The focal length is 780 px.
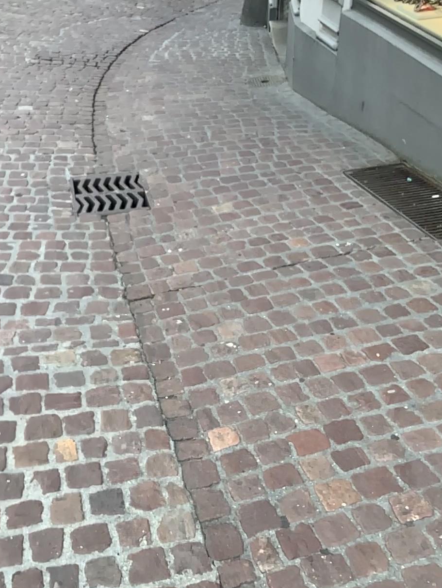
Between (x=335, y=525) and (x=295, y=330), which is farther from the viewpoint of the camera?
(x=295, y=330)

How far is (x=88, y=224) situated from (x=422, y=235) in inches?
59.9

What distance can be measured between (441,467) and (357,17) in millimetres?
3062

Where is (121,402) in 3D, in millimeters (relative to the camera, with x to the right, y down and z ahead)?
(-315, 341, 2469)

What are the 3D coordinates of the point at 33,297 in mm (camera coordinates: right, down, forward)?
(-729, 13, 3012)

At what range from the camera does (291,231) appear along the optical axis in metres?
3.52

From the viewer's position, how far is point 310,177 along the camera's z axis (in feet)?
13.4

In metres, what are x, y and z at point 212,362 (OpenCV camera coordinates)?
(-0.03, 0.23, 2.66)

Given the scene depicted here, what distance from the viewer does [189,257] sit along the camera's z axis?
11.0 ft

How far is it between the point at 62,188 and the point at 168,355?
1.63 m

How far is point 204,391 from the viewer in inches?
99.3

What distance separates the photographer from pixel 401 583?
6.12ft

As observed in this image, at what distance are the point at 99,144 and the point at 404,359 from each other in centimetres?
258

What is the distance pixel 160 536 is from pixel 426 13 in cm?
362

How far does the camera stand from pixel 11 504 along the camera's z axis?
2.05 m

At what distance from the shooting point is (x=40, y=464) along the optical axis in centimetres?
219

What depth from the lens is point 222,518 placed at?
2053 mm

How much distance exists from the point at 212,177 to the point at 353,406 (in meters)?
2.02

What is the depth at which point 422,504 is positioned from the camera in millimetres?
2069
